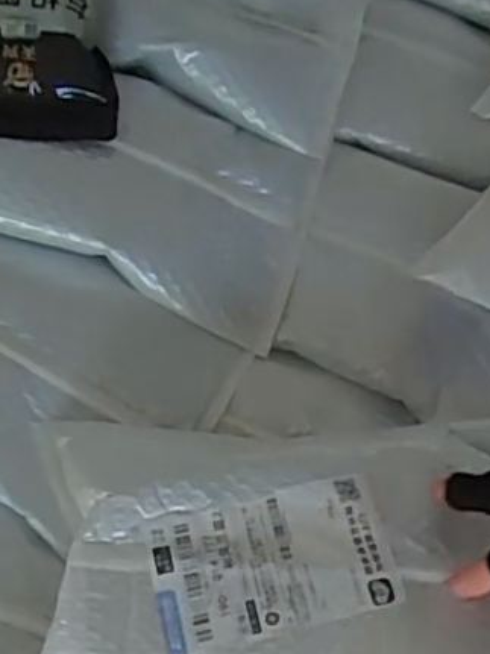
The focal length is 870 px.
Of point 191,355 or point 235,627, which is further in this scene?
point 191,355

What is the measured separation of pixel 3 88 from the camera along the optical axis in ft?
1.901

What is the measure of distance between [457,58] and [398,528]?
380mm

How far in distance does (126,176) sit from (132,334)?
10.4cm

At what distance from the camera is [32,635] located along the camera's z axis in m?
0.497

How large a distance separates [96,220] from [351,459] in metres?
0.220

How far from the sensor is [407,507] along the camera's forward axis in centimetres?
49.5

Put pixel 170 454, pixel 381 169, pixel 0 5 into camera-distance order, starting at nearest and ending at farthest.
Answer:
pixel 170 454 < pixel 0 5 < pixel 381 169

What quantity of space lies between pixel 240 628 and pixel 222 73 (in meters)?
0.377

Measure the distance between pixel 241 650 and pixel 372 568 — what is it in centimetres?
8.2

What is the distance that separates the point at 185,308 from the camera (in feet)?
1.900

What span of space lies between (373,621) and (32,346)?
0.858 feet

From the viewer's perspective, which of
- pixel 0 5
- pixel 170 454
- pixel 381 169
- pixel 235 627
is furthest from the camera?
pixel 381 169

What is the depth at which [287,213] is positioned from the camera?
61.1 centimetres

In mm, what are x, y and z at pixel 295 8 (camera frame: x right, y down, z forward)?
(37, -237, 650)

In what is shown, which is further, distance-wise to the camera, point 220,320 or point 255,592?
point 220,320

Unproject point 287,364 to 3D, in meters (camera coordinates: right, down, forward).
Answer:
(0.029, 0.026, 0.598)

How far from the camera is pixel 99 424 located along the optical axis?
21.26 inches

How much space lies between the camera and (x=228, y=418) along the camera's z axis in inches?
22.70

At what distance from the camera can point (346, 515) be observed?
0.486 meters

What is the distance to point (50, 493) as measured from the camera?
1.692 ft

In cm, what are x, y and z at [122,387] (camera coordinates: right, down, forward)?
(-7.8, 3.9, 55.7)

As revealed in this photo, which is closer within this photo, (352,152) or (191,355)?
(191,355)
